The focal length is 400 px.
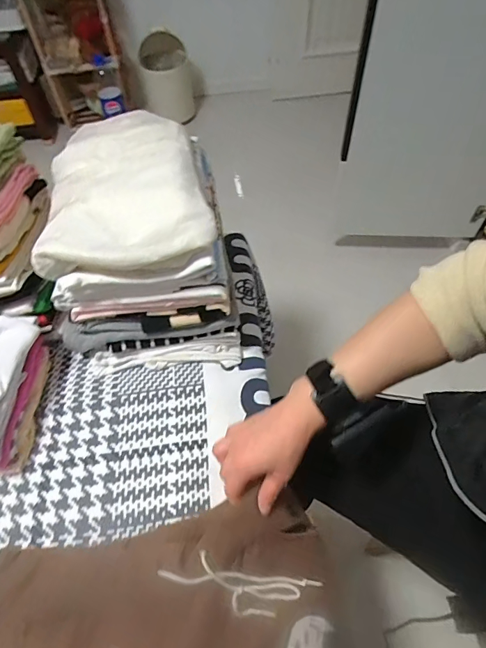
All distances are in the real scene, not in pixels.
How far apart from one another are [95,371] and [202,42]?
125.9 cm

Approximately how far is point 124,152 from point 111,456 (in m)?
0.374

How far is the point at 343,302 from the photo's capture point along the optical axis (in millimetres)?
1912

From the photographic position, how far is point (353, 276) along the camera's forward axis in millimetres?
1715

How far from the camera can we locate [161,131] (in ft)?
1.647

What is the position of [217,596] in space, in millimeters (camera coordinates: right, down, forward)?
(-26, 276, 404)

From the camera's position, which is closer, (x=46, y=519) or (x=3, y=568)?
(x=3, y=568)

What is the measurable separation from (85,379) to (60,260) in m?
0.181

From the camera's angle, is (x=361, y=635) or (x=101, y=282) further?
(x=361, y=635)

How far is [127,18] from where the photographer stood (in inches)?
47.07

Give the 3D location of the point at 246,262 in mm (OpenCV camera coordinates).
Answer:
(5, -106, 688)

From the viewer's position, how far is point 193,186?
46.8 cm

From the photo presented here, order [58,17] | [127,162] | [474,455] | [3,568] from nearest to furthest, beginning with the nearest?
[474,455], [3,568], [127,162], [58,17]

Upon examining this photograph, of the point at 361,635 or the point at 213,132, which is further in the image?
the point at 213,132

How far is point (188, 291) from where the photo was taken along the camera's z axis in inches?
19.32

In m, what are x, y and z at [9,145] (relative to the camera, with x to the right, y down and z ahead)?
(-0.297, -0.227, 0.508)

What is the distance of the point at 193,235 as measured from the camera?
441mm

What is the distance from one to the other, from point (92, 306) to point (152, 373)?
12.1cm

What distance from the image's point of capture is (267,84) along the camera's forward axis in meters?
1.419

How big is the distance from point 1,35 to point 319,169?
123.9cm

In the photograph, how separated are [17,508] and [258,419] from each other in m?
0.293

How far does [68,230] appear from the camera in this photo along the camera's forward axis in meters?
0.450

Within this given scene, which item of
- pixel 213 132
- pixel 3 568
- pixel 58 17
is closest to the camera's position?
pixel 3 568
